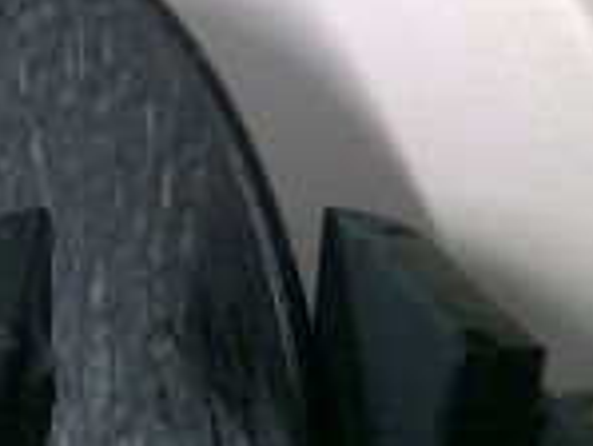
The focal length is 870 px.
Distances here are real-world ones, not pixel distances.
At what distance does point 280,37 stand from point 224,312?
0.165 ft

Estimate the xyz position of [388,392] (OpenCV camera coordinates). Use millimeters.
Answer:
(8, 16, 82)

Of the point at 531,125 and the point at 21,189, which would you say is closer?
the point at 531,125

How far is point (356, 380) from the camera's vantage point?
0.089 metres

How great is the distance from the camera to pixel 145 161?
0.106 m

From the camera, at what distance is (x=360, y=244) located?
0.288 ft

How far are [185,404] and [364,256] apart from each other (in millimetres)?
29

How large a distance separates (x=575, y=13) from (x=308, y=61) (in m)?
0.035

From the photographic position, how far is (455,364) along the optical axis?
0.071 m

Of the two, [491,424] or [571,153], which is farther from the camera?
[571,153]

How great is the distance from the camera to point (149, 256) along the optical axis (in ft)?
0.347

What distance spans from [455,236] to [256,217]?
0.027m

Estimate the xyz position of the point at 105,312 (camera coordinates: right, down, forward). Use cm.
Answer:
(-2.6, 1.2, 11.4)

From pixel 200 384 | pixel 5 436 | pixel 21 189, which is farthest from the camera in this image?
pixel 21 189

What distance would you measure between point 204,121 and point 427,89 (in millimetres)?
31

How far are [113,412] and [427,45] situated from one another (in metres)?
0.062

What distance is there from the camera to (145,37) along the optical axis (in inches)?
4.22

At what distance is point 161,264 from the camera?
0.342ft

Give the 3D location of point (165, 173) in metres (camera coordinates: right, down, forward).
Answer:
(-0.016, -0.006, 0.104)

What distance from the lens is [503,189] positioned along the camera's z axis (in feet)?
0.356

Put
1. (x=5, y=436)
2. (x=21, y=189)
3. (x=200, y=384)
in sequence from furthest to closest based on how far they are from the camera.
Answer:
(x=21, y=189)
(x=200, y=384)
(x=5, y=436)

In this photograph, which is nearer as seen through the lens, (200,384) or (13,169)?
(200,384)

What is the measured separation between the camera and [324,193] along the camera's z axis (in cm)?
12.1
